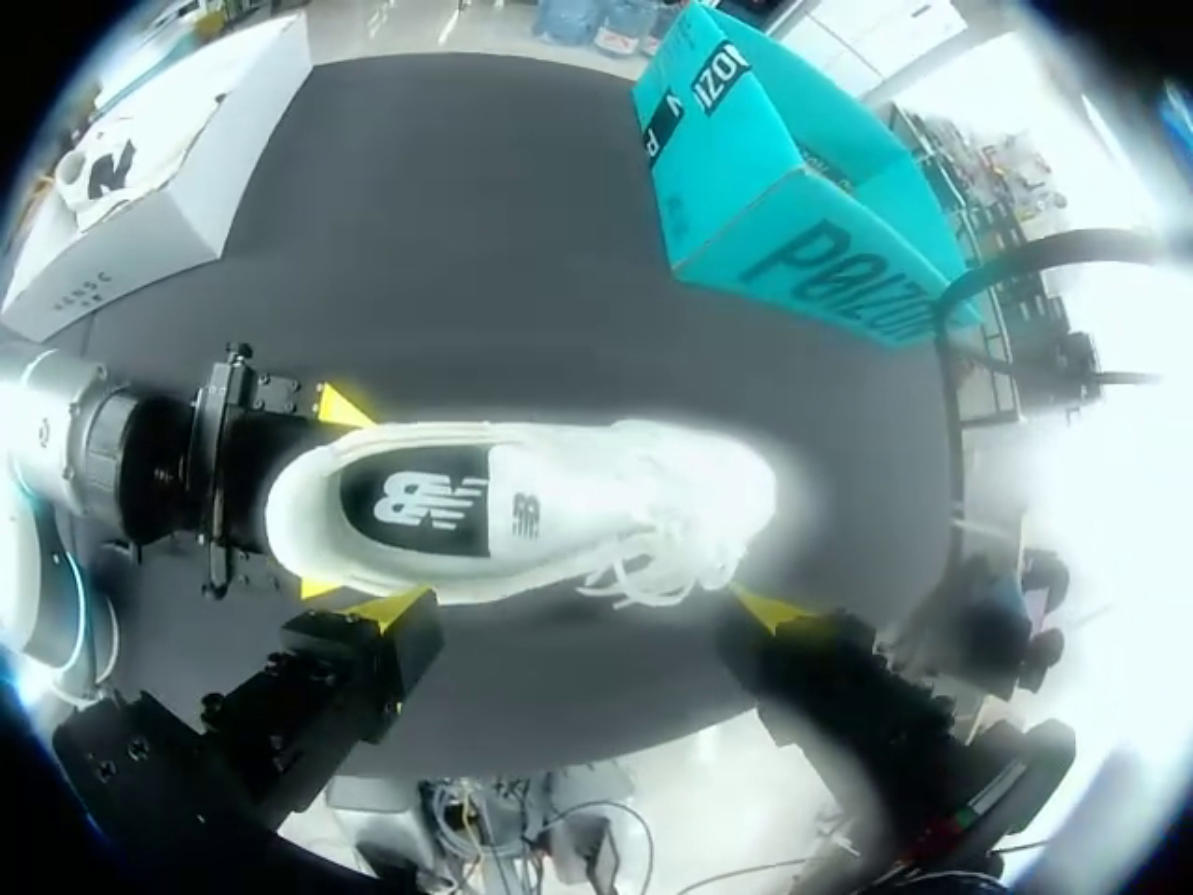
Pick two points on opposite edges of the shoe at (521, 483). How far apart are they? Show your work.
Physical size: about 7.7 cm
Opposite edges: (521, 424), (521, 592)
Apparent size = 592 - 424 = 168 px
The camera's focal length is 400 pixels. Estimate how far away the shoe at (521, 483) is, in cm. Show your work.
Distance from the camera = focal length * physical size / apparent size = 400 * 7.7 / 168 = 18.3 cm
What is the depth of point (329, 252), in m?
0.213
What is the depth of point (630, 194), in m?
0.293
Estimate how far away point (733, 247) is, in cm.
24.2
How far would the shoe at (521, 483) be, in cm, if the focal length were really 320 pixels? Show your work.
Distance from the camera = focal length * physical size / apparent size = 320 * 7.7 / 168 = 14.7 cm
